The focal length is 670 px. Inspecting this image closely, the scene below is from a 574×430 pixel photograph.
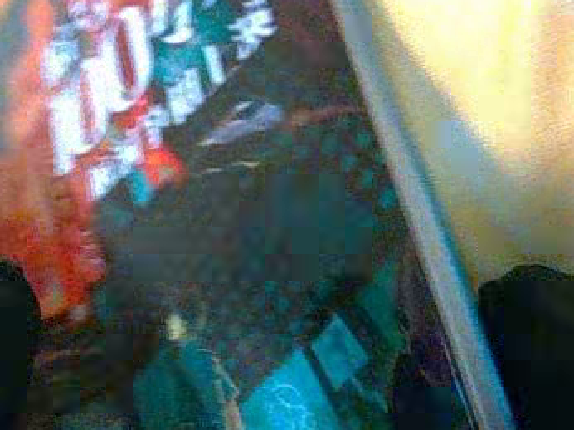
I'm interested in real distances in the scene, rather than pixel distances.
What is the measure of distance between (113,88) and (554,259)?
0.309 feet

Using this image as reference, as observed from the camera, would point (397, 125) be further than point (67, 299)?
No

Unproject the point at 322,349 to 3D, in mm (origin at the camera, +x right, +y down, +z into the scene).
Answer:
(5, 20, 100)

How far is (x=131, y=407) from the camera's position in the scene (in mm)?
130

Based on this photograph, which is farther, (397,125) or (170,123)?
(170,123)

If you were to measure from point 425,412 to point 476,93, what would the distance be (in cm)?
5.1

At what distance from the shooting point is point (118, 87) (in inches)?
5.69

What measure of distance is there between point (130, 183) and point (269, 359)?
0.052 m

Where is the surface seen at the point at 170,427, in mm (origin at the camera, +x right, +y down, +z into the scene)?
(-22, 39, 121)

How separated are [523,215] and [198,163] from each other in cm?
5.5

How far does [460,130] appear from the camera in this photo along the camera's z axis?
0.108m

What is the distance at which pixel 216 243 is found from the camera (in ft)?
0.387

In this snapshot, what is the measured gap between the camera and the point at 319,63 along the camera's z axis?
0.105 m

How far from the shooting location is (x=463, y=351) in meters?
0.086

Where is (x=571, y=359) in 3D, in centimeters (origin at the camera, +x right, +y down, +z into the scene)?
(3.2, 1.6, 8.0)

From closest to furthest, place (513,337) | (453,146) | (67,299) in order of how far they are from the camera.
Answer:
(513,337) < (453,146) < (67,299)

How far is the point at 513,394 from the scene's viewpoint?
0.085m

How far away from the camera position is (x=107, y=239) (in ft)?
0.466

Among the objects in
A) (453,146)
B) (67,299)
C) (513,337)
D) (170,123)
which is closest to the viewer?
(513,337)

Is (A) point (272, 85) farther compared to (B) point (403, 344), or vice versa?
(A) point (272, 85)

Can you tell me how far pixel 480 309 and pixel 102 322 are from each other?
0.081 m

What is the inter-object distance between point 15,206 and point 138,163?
0.203ft

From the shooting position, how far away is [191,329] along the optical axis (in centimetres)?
12.0
